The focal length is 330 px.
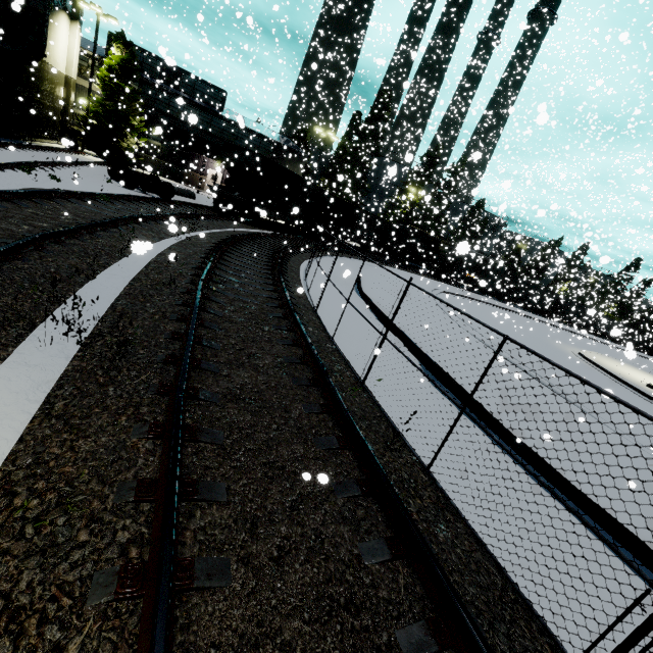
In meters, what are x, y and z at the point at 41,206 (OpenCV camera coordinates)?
(-7.55, -3.18, 8.65)

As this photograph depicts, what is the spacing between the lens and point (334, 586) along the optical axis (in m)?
2.49

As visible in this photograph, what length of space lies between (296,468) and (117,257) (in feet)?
22.4

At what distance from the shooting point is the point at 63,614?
5.96 ft

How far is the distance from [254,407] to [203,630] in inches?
91.1

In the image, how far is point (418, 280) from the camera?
3136 centimetres

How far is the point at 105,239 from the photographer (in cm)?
815

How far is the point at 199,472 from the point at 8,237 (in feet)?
21.2

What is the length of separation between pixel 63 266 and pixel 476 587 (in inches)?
300

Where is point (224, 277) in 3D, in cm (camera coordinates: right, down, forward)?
(-275, -134, 884)

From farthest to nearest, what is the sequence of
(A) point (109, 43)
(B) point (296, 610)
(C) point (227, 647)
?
(A) point (109, 43) > (B) point (296, 610) > (C) point (227, 647)

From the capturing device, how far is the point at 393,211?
1800 inches

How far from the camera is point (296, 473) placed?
3375 mm

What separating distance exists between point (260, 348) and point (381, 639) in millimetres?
4179

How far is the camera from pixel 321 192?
94.5 ft

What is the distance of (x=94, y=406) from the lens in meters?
3.28

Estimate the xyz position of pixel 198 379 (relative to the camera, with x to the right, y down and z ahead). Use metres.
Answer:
(-1.66, 0.68, 4.23)

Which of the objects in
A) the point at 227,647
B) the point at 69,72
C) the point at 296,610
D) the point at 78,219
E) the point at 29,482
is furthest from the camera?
the point at 69,72

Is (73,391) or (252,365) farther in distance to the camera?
(252,365)

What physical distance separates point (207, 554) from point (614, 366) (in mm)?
31465

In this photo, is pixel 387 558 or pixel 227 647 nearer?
pixel 227 647

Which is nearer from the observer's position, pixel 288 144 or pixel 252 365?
pixel 252 365

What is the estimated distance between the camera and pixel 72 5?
2430 centimetres
